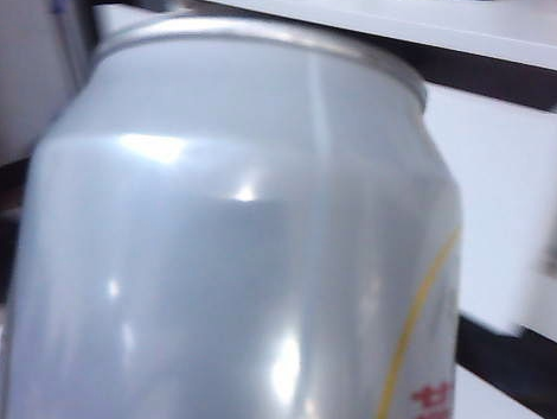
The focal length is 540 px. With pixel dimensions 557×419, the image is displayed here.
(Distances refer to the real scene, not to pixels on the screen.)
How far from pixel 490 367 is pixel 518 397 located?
0.041 m

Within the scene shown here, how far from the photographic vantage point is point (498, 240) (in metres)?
0.532

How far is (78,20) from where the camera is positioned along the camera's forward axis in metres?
1.703

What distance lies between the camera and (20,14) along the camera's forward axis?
2.064 metres

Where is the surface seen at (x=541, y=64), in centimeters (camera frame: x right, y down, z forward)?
(20.8, -11.5, 43.0)

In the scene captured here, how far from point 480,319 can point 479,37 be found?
301 millimetres

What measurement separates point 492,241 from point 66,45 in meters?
2.092

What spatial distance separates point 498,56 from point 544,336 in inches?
11.06

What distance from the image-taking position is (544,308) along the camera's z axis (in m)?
0.529

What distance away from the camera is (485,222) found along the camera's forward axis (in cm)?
53.4

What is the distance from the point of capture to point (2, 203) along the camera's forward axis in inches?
91.57

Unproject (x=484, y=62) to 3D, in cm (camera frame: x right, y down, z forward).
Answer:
(18.2, -13.1, 48.0)

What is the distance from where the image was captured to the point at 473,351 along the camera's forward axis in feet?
2.043

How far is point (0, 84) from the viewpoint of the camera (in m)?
2.114

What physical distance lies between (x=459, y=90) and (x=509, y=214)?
0.125m

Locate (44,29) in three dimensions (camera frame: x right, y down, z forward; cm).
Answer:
(-93.8, -72.2, 214.4)

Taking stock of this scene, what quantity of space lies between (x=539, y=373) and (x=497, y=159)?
238 millimetres

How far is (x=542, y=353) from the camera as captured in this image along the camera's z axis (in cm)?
55.5
